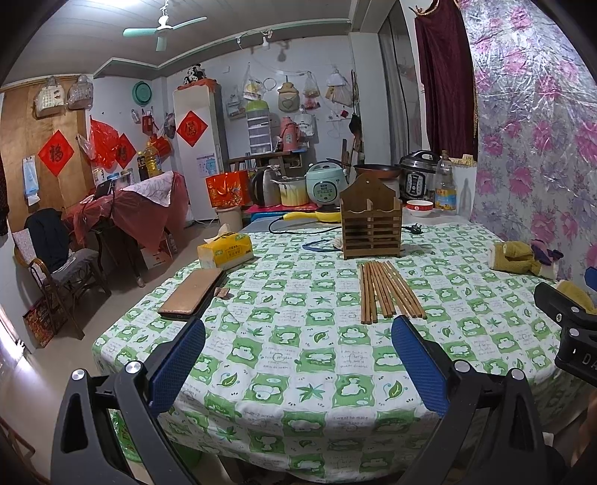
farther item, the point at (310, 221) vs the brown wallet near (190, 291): The point at (310, 221)
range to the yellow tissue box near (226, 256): 0.532 metres
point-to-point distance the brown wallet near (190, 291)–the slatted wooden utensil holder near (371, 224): 0.421 metres
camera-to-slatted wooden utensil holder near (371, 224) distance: 0.516 metres
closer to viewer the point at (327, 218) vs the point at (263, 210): The point at (327, 218)
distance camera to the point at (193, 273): 0.488 metres
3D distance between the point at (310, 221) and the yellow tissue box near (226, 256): 0.504 metres
